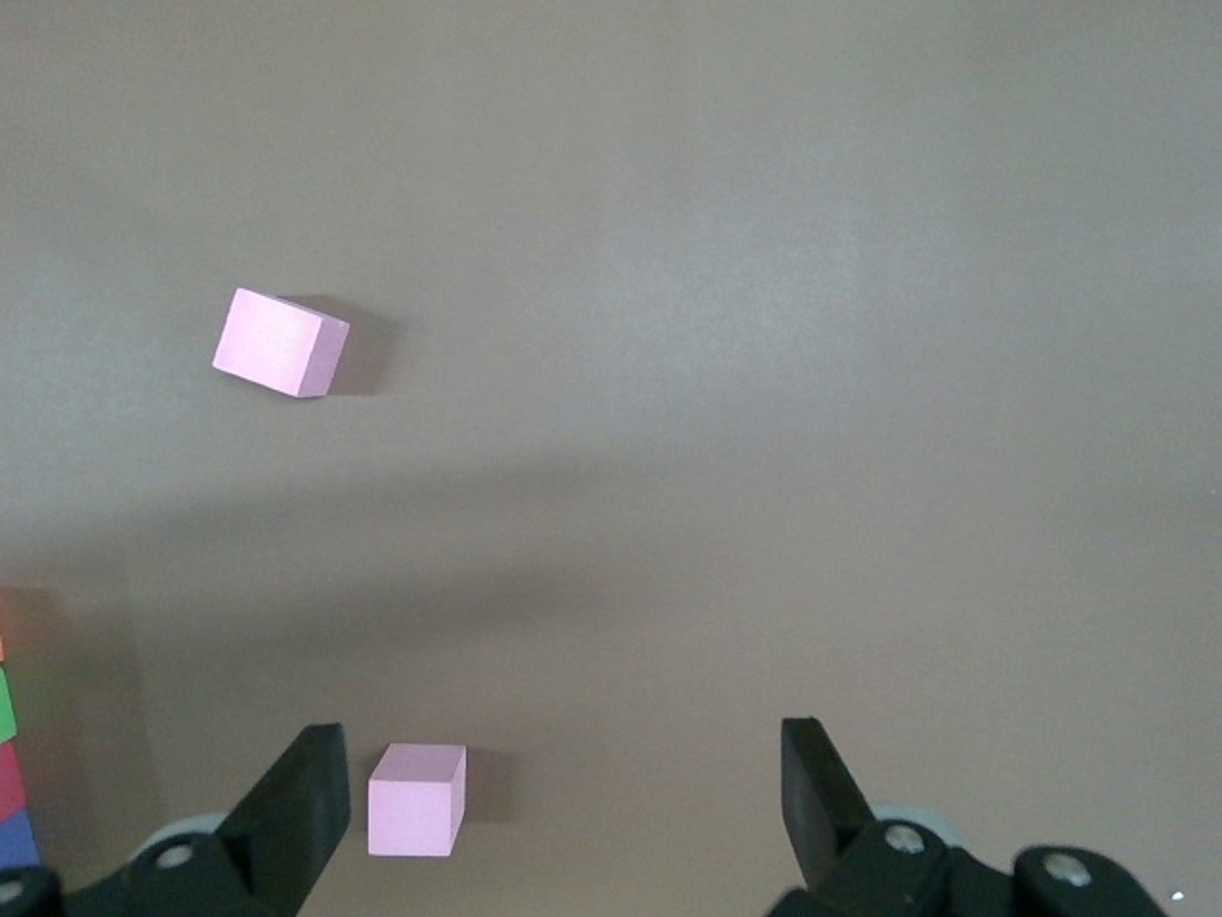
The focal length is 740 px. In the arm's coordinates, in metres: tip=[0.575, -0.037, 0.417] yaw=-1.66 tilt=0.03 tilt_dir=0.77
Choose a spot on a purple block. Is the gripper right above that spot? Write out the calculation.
Purple block: at (281, 344)
Where the gripper would land: (607, 485)
Offset right in the image ≈ -0.224 m
Offset up in the image ≈ 0.109 m
Image right, in the arm's axes = (cos(yaw), sin(yaw)) = (cos(-1.66), sin(-1.66)) = (-0.089, -0.996)
Image up, in the arm's axes = (-sin(yaw), cos(yaw)) = (0.996, -0.089)
Move = offset right × image right + offset up × image up = -0.224 × (-0.089, -0.996) + 0.109 × (0.996, -0.089) = (0.129, 0.213) m
Target = tip + move = (0.575, -0.037) + (0.129, 0.213) = (0.704, 0.176) m
Length of the move = √(0.129² + 0.213²) = 0.249 m
Lined up (within 0.02 m)? 0.249 ≥ 0.02, so no
